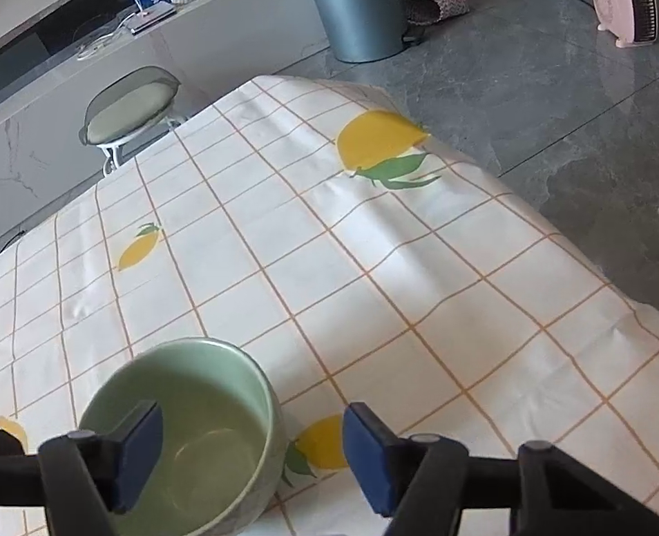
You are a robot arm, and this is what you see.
Query: Please tell me whether the spot at (64, 468) or the spot at (103, 4) is farther from the camera.
Result: The spot at (103, 4).
Query: How far is the spot at (1, 166) from me, looking through this camera?
Result: 120.8 cm.
Query: whats closer to the camera the spot at (70, 530) or the spot at (520, 187)
Result: The spot at (70, 530).
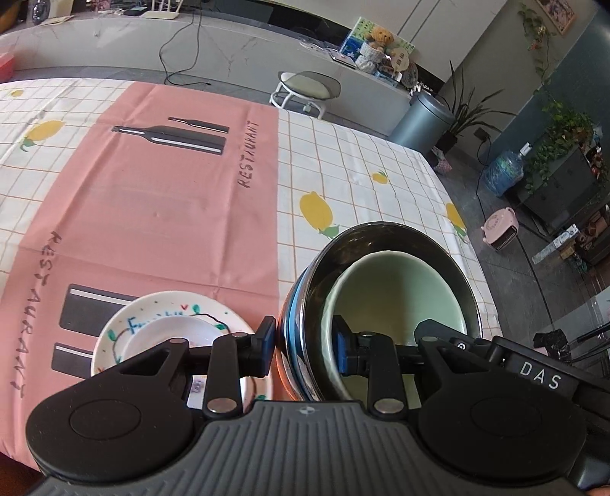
Query: Please tell me whether the spot at (242, 445) or the spot at (383, 126) is farther from the camera.
Result: The spot at (383, 126).
Query: How far is the spot at (506, 84) from me, looking through this camera?
Result: 139.6 cm.
Query: whats closer to the camera the spot at (315, 57) or the spot at (142, 245)
Result: The spot at (142, 245).
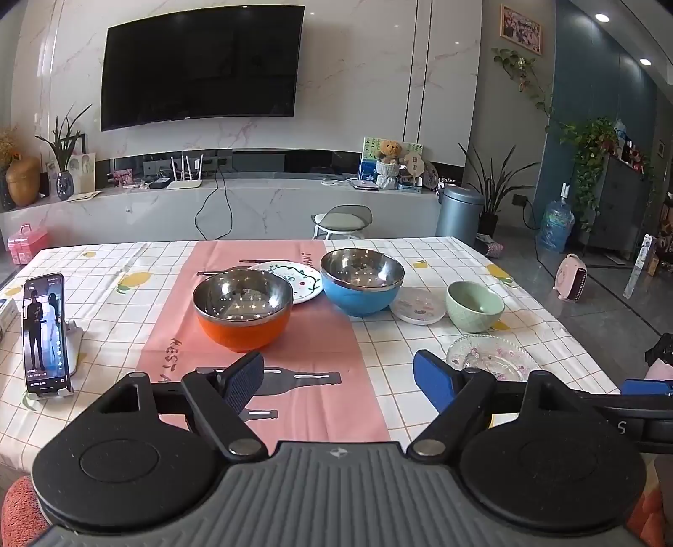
Query: Please tell me whether the spot at (598, 195) or the spot at (97, 154) is farther from the camera.
Result: The spot at (598, 195).
Query: How far is the spot at (563, 105) from me, looking through this camera?
Result: 169.4 cm.
Query: whats closer to the camera the spot at (306, 400) or the spot at (154, 519)
Result: The spot at (154, 519).
